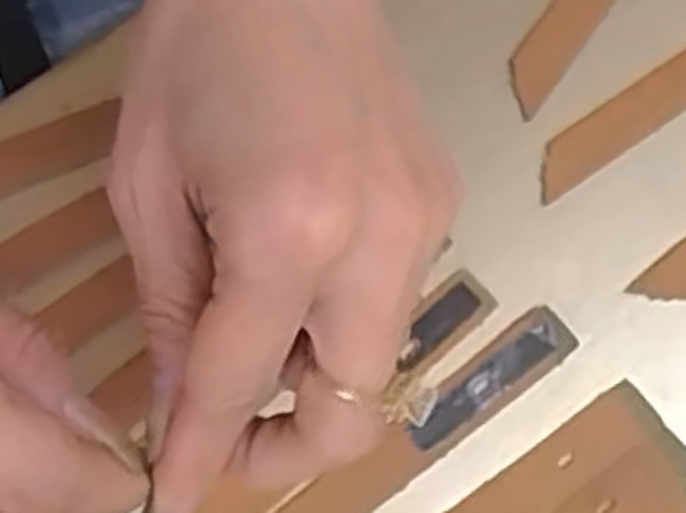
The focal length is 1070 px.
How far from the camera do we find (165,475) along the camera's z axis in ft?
0.738

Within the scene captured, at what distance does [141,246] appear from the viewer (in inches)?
8.94

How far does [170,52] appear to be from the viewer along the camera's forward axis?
21.7cm

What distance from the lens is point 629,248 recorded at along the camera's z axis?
0.345 meters

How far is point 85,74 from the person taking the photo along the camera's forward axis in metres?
0.352

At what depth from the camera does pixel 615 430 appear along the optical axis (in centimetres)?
32.9

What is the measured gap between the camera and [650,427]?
329 millimetres

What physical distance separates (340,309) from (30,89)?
0.189 meters

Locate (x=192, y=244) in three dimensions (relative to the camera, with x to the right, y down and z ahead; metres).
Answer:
(-0.032, -0.003, 0.228)

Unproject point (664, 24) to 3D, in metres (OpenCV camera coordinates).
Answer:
(0.109, -0.079, 0.367)

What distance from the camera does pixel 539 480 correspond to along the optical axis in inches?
12.84

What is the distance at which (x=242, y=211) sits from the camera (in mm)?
193

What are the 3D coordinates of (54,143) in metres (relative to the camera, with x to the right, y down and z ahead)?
(-0.095, -0.037, 0.344)
